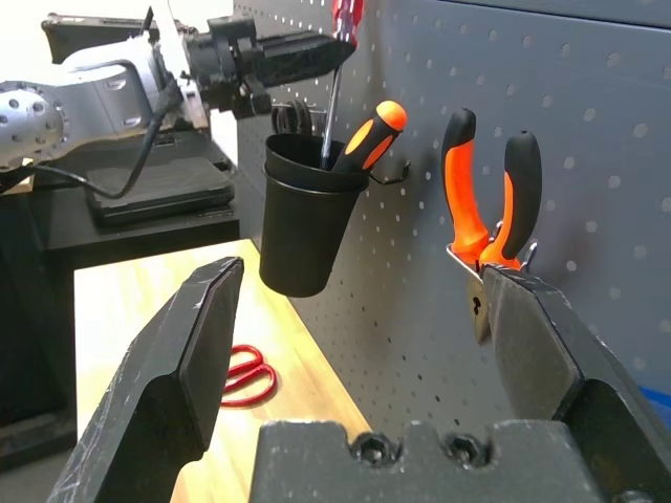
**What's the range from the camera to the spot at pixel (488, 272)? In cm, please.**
It's roughly 12.1 centimetres from the lens.

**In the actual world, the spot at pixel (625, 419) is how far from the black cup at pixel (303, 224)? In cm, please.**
Estimated: 25.2 centimetres.

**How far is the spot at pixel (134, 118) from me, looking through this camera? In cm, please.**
The depth is 28.4 centimetres.

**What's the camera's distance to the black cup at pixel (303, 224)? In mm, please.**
Maybe 308 millimetres.

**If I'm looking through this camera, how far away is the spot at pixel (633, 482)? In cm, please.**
6.8 centimetres.

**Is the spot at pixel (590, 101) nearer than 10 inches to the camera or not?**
Yes

